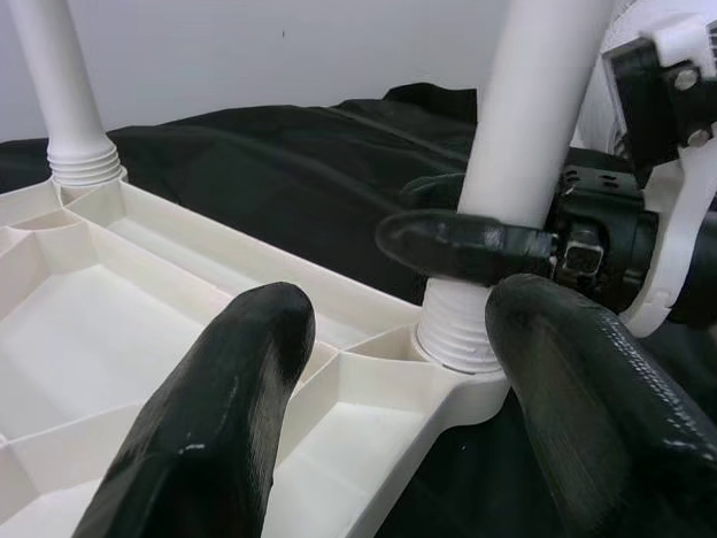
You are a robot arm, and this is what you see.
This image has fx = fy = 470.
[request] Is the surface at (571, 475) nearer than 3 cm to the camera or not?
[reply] no
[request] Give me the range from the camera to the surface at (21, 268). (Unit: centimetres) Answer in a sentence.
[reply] The estimated depth of the surface at (21, 268) from the camera is 28.1 cm.
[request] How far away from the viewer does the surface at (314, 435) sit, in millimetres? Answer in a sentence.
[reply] From where the picture was taken, the surface at (314, 435) is about 213 mm away.
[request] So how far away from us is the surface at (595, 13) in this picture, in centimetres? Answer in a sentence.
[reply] In camera coordinates, the surface at (595, 13) has a depth of 15.4 cm.
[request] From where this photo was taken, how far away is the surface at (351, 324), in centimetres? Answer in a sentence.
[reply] Along the camera's viewing axis, the surface at (351, 324) is 26.7 cm out.
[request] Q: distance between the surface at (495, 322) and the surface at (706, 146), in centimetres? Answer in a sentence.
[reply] distance from the surface at (495, 322) to the surface at (706, 146) is roughly 11.2 cm
